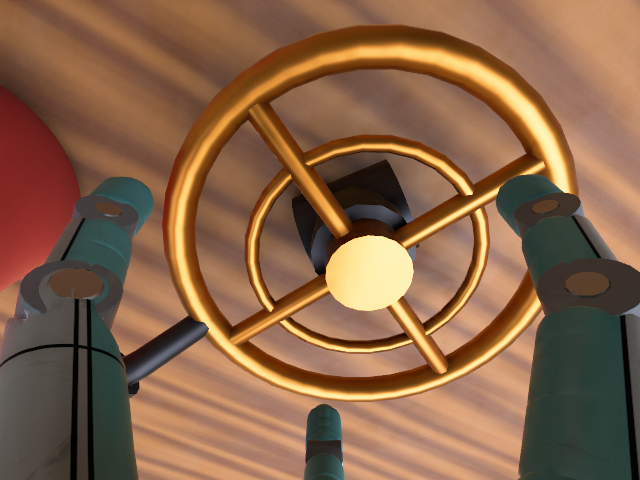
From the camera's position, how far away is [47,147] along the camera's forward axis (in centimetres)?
19.2

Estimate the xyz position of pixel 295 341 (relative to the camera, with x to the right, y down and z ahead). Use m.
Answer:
(-0.021, 0.089, 0.273)

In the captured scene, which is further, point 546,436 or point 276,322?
point 276,322

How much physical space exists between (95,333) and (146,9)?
0.626 ft

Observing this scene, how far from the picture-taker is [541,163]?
142 millimetres

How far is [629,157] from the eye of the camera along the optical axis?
0.21m

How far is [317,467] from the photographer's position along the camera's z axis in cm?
13.2

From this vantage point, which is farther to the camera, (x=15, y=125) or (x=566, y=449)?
(x=15, y=125)

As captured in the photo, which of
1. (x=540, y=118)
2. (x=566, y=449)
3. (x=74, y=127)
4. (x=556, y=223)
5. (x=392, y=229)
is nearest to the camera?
(x=566, y=449)

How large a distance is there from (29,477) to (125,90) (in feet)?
0.68

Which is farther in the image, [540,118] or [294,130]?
[294,130]

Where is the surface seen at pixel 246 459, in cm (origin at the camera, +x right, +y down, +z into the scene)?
(-8.1, 24.2, 34.5)

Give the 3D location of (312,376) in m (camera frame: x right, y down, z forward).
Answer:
(-0.005, 0.090, 0.207)

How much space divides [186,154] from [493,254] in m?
0.22

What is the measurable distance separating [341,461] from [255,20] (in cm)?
22.8

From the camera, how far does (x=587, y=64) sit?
18.3 centimetres

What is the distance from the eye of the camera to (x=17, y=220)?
169mm

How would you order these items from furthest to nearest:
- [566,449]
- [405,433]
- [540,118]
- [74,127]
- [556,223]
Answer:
[405,433] > [74,127] > [540,118] > [556,223] > [566,449]

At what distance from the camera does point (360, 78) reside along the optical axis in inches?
7.34

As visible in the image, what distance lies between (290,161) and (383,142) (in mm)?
43

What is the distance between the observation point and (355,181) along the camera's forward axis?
0.20 m

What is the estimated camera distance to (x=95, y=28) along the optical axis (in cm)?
17.6

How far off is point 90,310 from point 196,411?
30.4cm
